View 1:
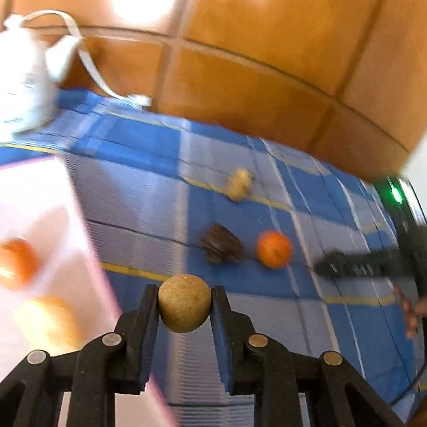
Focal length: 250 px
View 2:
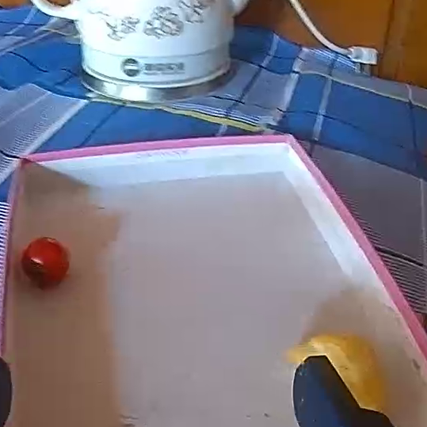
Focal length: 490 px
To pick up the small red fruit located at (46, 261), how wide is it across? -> 1.1 inches
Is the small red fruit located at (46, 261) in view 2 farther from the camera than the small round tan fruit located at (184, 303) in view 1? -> yes
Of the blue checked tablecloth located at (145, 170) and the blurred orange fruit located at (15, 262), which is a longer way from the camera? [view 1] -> the blue checked tablecloth
